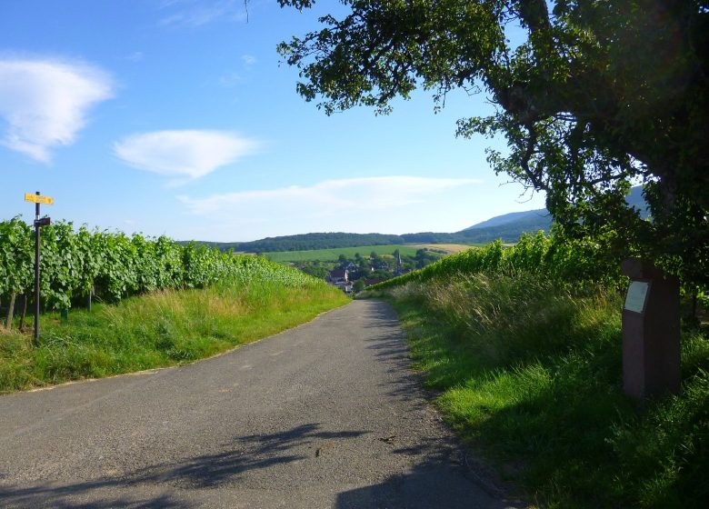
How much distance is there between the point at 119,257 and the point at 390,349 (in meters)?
9.20

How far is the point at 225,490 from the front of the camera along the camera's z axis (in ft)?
12.7

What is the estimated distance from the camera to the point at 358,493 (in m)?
3.79

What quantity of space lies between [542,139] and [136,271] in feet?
46.4

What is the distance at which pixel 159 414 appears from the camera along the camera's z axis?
19.5 ft

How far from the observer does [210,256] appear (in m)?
22.2

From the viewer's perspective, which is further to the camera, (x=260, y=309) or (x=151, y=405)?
(x=260, y=309)

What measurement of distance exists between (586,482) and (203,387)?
5.19 metres

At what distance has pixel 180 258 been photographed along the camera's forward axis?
19453 millimetres

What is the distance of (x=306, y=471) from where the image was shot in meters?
4.21

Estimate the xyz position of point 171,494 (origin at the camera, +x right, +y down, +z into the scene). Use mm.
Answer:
(-1348, 1763, 3836)

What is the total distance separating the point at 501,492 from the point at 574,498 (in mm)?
509

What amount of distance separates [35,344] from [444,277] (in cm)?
1810

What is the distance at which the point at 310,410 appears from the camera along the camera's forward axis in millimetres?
6016

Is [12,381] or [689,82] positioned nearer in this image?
[689,82]

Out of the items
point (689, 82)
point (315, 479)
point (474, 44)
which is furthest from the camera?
point (474, 44)

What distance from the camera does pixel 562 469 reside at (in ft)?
12.8

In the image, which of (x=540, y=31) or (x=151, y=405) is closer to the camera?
(x=540, y=31)

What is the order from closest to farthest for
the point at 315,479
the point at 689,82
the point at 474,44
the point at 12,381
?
the point at 689,82, the point at 315,479, the point at 474,44, the point at 12,381

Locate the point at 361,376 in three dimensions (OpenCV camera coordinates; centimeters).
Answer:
(10, 183, 781)

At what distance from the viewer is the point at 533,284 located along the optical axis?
32.7 feet

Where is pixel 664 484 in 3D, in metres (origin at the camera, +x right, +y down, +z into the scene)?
(1.98, 1.48, 3.34)

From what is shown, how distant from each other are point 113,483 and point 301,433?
5.74 feet
